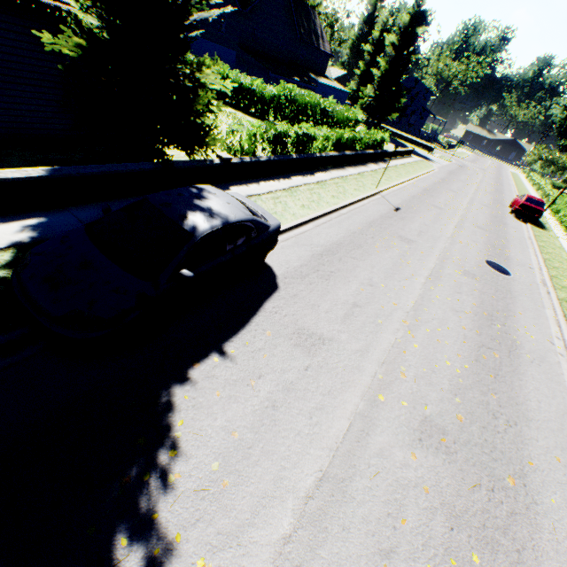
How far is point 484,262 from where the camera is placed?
485 inches

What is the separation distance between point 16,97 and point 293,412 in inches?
442

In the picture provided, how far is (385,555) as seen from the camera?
3381 millimetres

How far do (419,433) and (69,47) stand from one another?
38.9 feet

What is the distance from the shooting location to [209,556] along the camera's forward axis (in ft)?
9.64

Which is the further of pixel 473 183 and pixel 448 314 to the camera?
pixel 473 183

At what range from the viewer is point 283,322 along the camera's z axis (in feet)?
19.3

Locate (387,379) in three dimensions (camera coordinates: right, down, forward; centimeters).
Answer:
(203, 187, 552)

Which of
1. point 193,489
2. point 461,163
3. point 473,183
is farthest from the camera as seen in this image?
point 461,163

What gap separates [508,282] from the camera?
11.4m

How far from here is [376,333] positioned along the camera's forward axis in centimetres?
649

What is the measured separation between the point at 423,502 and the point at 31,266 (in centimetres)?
639

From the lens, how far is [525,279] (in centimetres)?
1224

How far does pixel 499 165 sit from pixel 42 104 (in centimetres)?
9029

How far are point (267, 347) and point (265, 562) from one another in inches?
113

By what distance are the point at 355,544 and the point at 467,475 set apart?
2.31 metres

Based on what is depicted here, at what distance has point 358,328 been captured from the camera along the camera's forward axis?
21.2 ft

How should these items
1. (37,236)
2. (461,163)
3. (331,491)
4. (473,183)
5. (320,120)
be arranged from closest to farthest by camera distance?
(331,491) < (37,236) < (320,120) < (473,183) < (461,163)

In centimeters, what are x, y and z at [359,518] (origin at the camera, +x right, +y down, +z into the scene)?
(96, 298, 359)

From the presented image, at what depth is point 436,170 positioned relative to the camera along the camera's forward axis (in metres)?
30.4

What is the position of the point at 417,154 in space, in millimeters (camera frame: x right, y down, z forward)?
(17340, -16653, 36625)

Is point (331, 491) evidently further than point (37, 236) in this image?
No

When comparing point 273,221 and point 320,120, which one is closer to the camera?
point 273,221
